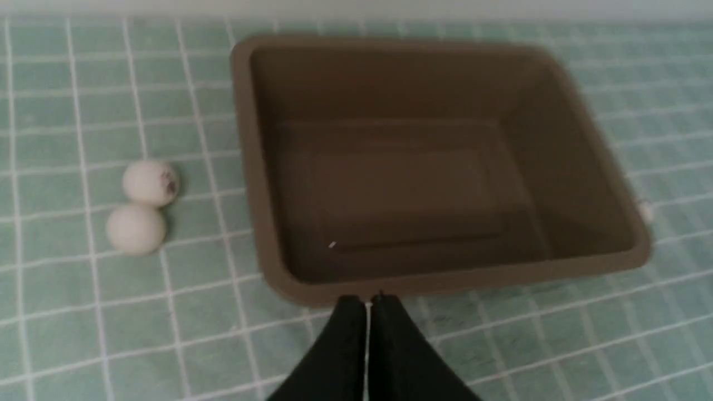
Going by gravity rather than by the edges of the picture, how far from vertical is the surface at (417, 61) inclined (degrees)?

5°

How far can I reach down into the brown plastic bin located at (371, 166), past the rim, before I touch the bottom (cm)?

9.3 cm

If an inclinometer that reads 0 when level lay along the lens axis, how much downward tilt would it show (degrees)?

58°

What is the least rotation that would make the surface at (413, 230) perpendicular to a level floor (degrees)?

89°

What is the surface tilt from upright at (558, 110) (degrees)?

4°

